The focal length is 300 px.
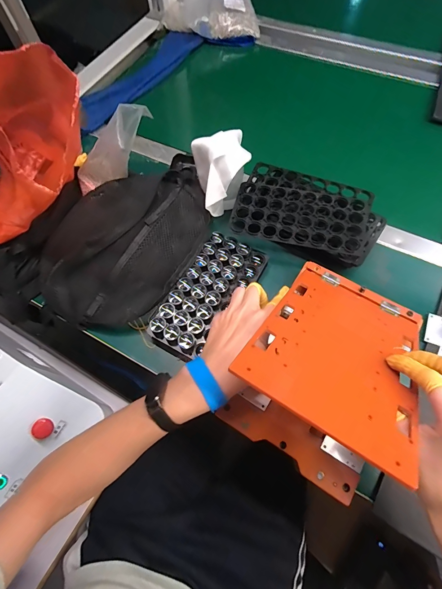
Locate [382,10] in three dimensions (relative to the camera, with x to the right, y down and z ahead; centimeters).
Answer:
(54.1, -95.0, 101.6)

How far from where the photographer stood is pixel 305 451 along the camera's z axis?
347 mm

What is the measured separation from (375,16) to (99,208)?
1214 millimetres

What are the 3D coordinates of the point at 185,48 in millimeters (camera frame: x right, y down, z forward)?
(-87, -610, 752)

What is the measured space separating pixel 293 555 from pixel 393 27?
151.6cm

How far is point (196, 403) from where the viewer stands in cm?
31.4

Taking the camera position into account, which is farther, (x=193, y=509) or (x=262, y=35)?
(x=262, y=35)

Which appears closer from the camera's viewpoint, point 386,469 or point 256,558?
point 386,469

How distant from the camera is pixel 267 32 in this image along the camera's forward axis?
0.743 m

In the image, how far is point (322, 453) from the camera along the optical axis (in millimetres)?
344

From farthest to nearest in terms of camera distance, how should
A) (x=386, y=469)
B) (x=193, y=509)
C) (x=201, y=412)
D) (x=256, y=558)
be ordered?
(x=193, y=509) > (x=256, y=558) > (x=201, y=412) > (x=386, y=469)

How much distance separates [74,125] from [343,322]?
0.430 m

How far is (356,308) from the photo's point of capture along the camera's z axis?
388 millimetres

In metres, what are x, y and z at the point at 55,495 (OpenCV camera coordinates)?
(-0.168, 0.204, 0.308)

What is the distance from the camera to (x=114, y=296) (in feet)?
1.515

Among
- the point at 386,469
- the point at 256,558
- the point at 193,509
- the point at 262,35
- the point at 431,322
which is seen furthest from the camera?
the point at 262,35

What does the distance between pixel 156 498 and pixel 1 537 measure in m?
0.314

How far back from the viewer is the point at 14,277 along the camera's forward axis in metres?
0.484

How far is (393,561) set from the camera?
0.735 meters

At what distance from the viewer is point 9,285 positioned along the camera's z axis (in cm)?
48.9

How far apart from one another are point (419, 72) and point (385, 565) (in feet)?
3.776

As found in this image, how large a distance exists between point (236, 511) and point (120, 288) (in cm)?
43.9

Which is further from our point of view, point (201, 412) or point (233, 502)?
point (233, 502)
